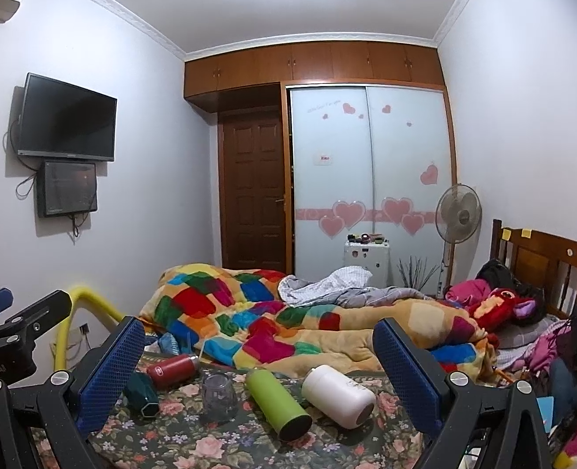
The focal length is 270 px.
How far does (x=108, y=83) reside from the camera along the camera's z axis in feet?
4.444

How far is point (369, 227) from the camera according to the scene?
7.635 ft

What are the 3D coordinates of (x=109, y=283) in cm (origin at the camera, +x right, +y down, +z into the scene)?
(-116.6, 31.5, 149.4)

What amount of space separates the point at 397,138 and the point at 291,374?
215.6 cm

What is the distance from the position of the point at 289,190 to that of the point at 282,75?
1108 millimetres

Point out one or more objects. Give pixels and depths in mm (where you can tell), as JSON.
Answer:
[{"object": "wooden headboard", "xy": [565, 270]}, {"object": "white cup", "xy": [339, 395], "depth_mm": 417}, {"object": "dark teal cup", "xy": [142, 395], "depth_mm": 410}, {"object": "green bottle", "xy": [277, 403], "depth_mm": 422}, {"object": "red bottle", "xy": [172, 369], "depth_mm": 517}]

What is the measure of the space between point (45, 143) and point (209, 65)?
6.456ft

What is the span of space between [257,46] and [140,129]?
141.7 centimetres

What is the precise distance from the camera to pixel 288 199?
239.2 cm

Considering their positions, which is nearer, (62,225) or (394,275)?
(62,225)

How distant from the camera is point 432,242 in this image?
2.225 meters

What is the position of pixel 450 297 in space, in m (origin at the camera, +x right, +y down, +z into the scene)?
(0.934, 0.344, 1.332)

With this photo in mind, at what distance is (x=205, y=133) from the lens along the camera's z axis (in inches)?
116.21

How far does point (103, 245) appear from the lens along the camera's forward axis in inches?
57.21

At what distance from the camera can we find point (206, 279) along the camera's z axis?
1.180 m

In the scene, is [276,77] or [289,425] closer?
[289,425]

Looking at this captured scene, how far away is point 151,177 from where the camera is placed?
6.474 feet

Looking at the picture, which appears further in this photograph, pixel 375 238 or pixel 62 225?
pixel 375 238
